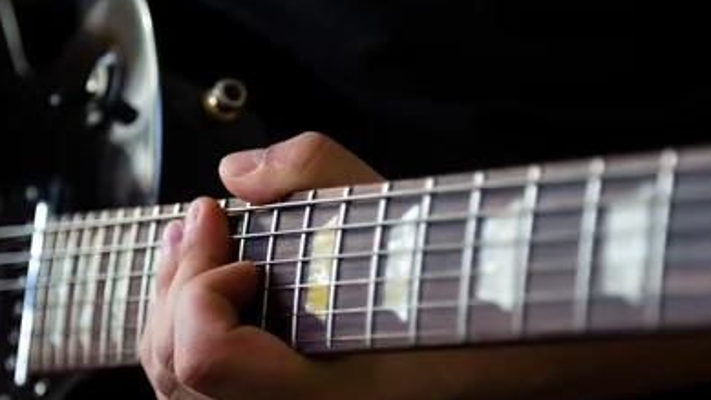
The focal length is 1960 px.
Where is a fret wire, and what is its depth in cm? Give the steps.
Location: (31, 298)
Edges: (19, 384), (42, 203)
Apparent span = √((42 − 19)² + (384 − 203)²) = 182 px
Physical span ≈ 6.1 cm
Depth = focal length × physical span ÷ apparent span = 1960 × 6.1 ÷ 182 = 65.7 cm
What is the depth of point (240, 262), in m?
0.505
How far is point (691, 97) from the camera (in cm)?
61.9
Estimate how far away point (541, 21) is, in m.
0.621
